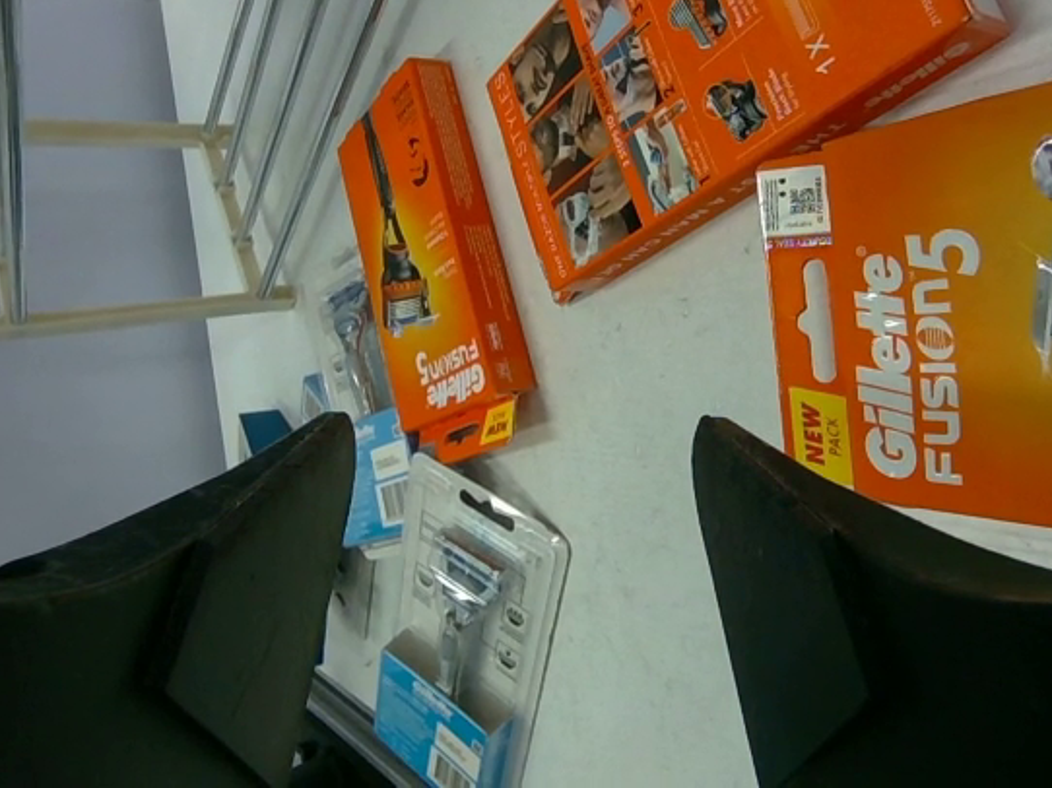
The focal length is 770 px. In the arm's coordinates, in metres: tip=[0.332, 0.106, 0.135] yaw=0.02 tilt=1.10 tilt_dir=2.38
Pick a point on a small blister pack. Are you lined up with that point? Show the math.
Small blister pack: pixel (464, 660)
Where the gripper would land if it went straight down: (837, 345)
Gap right in the image ≈ -0.199 m
Gap up in the image ≈ -0.211 m
Image right, in the arm's axes = (cos(yaw), sin(yaw)) = (cos(0.02), sin(0.02)) = (1.000, 0.020)
Image up, in the arm's axes = (-sin(yaw), cos(yaw)) = (-0.020, 1.000)
Move = gap right · image right + gap up · image up = -0.199 · (1.000, 0.020) + (-0.211) · (-0.020, 1.000) = (-0.195, -0.215) m
Target = tip + move = (0.332, 0.106) + (-0.195, -0.215) = (0.137, -0.109) m
Length of the move = √((-0.195)² + (-0.215)²) = 0.290 m
Lined up (within 0.02 m)? 0.290 ≥ 0.02, so no
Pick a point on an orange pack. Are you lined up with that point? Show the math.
Orange pack: pixel (439, 288)
Where the gripper would land if it went straight down: (837, 345)
Gap right in the image ≈ -0.212 m
Gap up in the image ≈ -0.010 m, after correcting for the viewing angle (in raw pixels, the point is above the landing spot)
Image right, in the arm's axes = (cos(yaw), sin(yaw)) = (cos(0.02), sin(0.02)) = (1.000, 0.020)
Image up, in the arm's axes = (-sin(yaw), cos(yaw)) = (-0.020, 1.000)
Move = gap right · image right + gap up · image up = -0.212 · (1.000, 0.020) + (-0.010) · (-0.020, 1.000) = (-0.212, -0.014) m
Target = tip + move = (0.332, 0.106) + (-0.212, -0.014) = (0.120, 0.092) m
Length of the move = √((-0.212)² + (-0.014)²) = 0.212 m
Lined up (within 0.02 m)? 0.212 ≥ 0.02, so no
